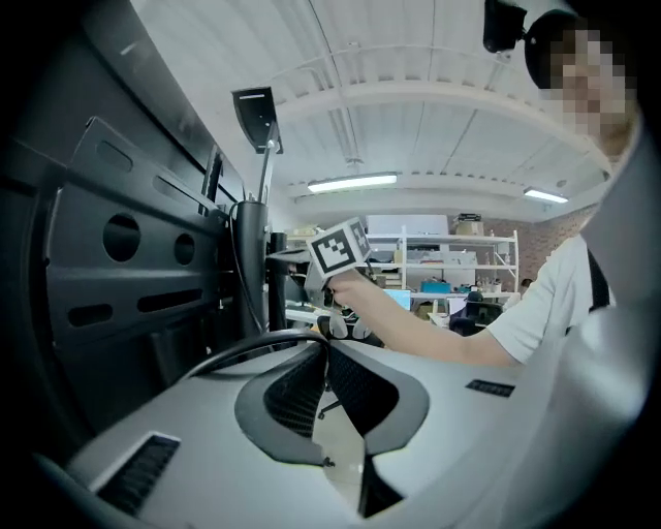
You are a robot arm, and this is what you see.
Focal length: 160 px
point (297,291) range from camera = 240.1 centimeters
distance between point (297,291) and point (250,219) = 228.4 centimeters
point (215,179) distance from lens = 23.7 centimeters
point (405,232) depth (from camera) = 218.8 centimeters
